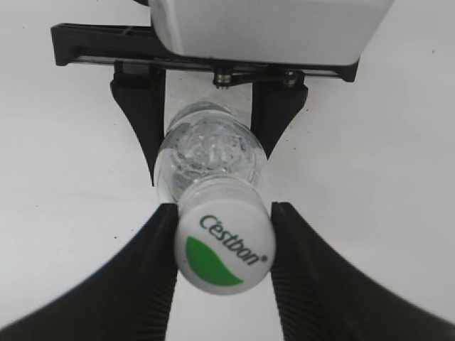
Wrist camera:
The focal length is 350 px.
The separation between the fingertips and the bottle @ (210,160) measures 4.0 centimetres.
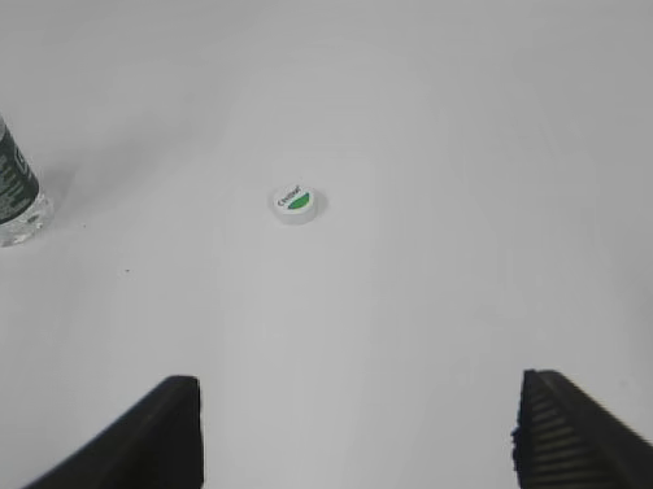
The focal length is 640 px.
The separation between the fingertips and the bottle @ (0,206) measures 38.7 centimetres.
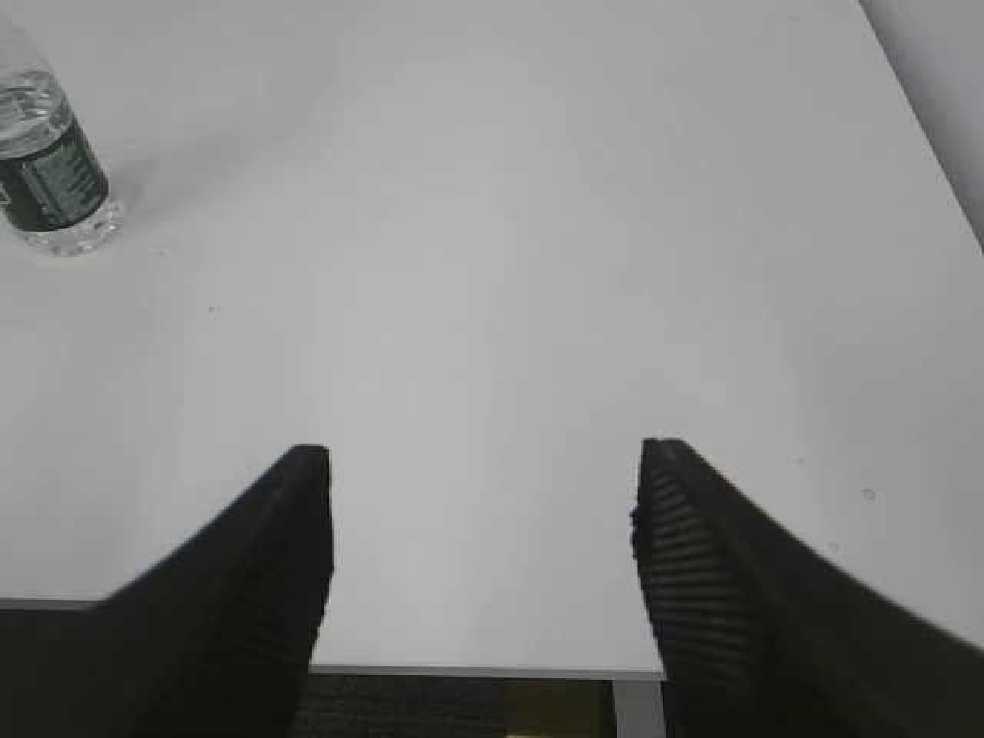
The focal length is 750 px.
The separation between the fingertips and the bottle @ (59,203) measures 38.0 centimetres.
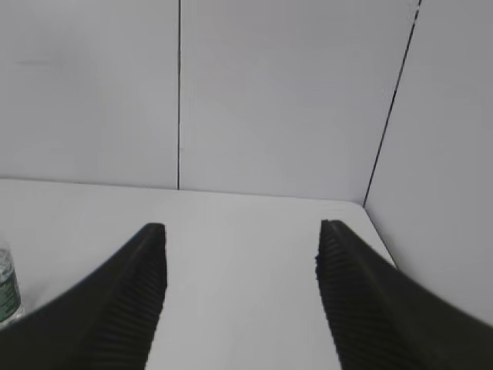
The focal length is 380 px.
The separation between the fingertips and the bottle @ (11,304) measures 42.5 centimetres.
